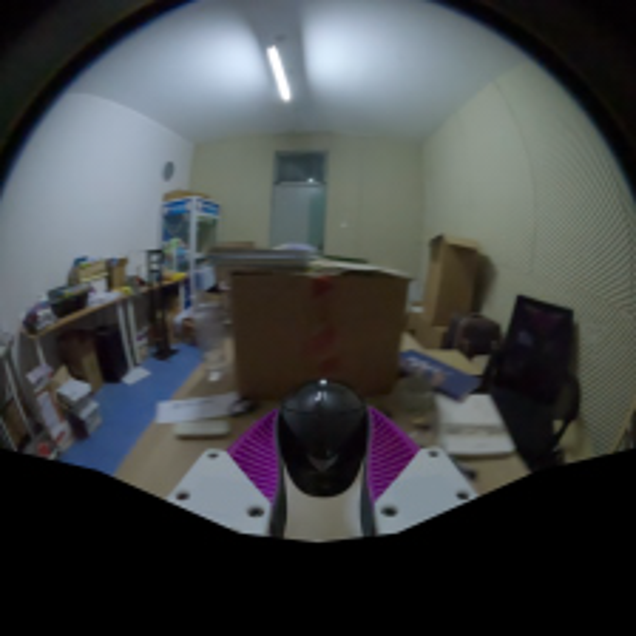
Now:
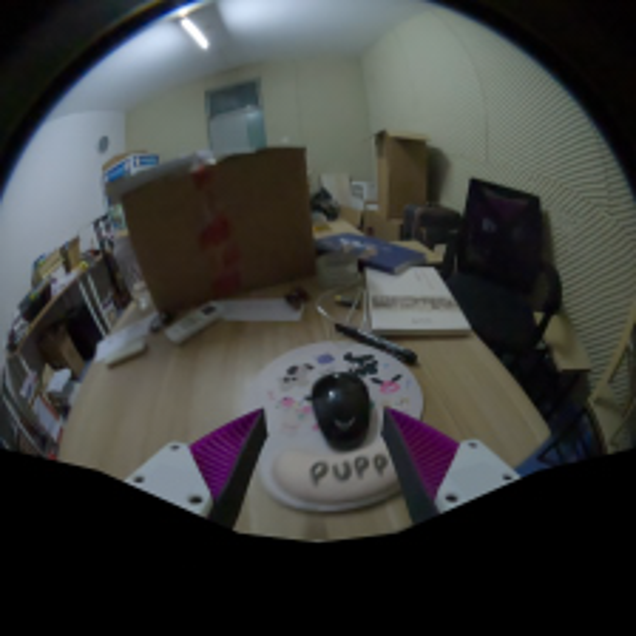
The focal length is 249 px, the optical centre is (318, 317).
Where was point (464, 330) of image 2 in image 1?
[510, 452]
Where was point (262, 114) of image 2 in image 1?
[325, 193]
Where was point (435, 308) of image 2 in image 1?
[490, 434]
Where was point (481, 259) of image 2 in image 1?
[516, 374]
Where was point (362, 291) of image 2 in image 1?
[434, 415]
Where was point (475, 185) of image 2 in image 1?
[520, 302]
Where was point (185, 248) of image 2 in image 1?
[286, 348]
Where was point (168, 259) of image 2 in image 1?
[266, 353]
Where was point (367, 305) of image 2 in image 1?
[440, 429]
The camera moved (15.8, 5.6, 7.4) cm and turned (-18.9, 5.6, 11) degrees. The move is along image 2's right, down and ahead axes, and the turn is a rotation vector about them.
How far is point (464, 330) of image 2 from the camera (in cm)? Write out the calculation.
In image 1: (510, 452)
Lens distortion: too large to triangulate
Depth by eye ≈ 37.1 cm
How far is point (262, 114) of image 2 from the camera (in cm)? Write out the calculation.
In image 1: (325, 193)
Lens distortion: too large to triangulate
Depth by eye ≈ 271.3 cm
